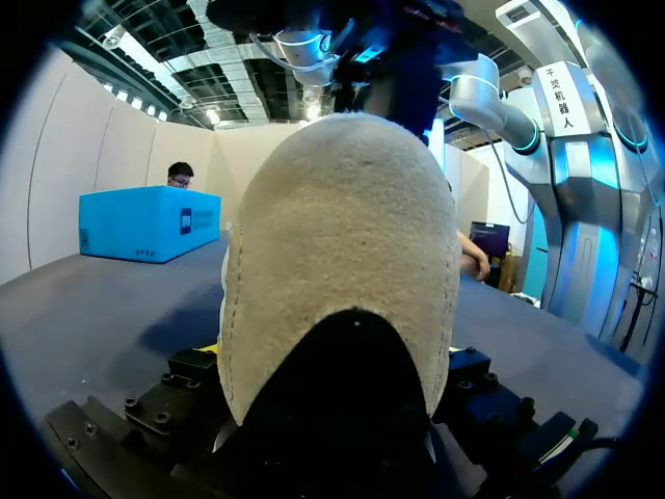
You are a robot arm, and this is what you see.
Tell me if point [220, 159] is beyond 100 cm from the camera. yes
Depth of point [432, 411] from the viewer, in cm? about 6.1 cm
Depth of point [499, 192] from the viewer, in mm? about 2361 mm
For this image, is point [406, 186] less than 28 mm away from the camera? no
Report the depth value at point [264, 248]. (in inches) about 2.6 in
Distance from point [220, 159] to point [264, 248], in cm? about 277.2 cm
